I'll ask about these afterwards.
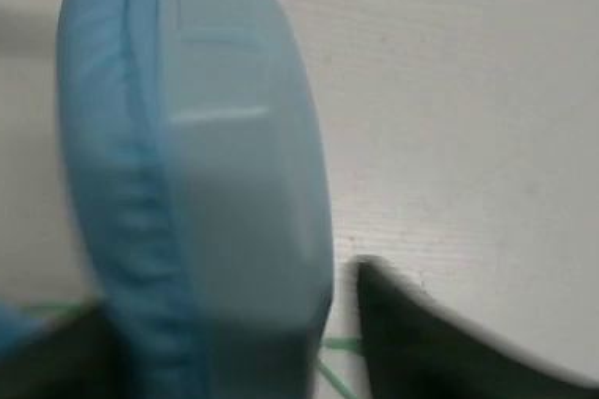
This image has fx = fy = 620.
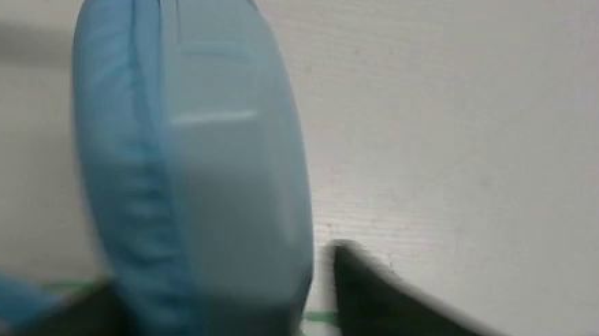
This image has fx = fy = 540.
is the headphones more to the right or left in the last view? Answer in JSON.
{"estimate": "left"}
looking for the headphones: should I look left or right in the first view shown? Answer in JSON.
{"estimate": "left"}
